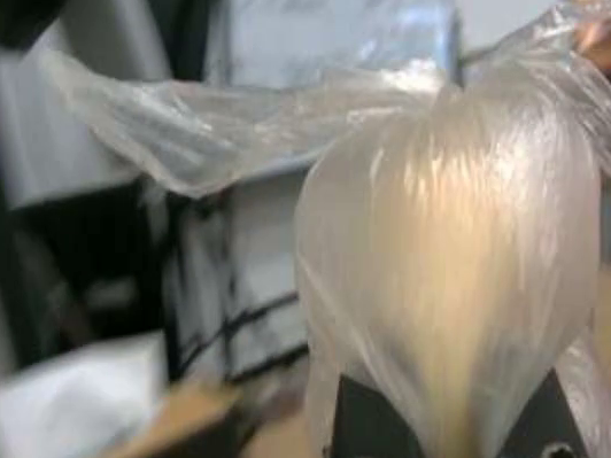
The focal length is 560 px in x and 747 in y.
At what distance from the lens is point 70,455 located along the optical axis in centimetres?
43.6

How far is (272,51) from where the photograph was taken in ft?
7.947

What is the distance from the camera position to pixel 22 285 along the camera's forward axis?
665mm

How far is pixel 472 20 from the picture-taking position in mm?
2945

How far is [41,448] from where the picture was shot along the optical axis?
17.30 inches

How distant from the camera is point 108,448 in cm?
43.9

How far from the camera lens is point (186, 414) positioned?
0.465 meters
